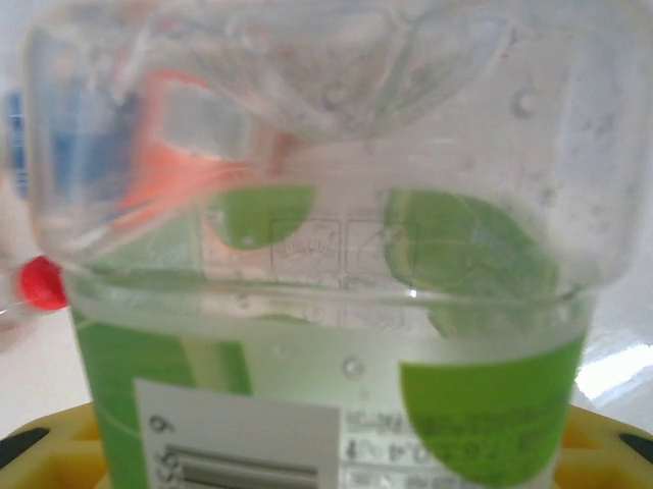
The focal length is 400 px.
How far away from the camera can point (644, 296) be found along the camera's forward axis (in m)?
0.16

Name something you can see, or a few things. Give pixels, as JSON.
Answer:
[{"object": "green-labelled bottle", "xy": [306, 387]}]

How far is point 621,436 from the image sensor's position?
63 mm

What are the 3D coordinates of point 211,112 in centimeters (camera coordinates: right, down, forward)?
(-4.6, -5.4, 16.4)

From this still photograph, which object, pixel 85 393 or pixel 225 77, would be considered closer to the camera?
pixel 225 77

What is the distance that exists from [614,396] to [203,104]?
0.21 metres

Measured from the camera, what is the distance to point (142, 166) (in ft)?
0.55

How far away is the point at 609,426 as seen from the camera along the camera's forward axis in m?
0.07

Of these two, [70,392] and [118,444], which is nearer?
[118,444]

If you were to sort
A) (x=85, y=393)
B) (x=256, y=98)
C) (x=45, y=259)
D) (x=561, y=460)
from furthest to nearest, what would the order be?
(x=85, y=393)
(x=45, y=259)
(x=256, y=98)
(x=561, y=460)

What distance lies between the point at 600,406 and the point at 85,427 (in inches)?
7.67

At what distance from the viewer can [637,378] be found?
0.546 ft

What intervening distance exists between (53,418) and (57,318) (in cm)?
23.3

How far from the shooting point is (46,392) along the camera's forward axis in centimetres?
27.1

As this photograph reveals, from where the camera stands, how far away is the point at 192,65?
0.16 metres

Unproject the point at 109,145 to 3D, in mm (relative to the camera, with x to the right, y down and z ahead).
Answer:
(-93, -43, 173)

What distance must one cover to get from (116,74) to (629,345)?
0.805 feet

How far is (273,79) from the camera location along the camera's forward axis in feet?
0.52
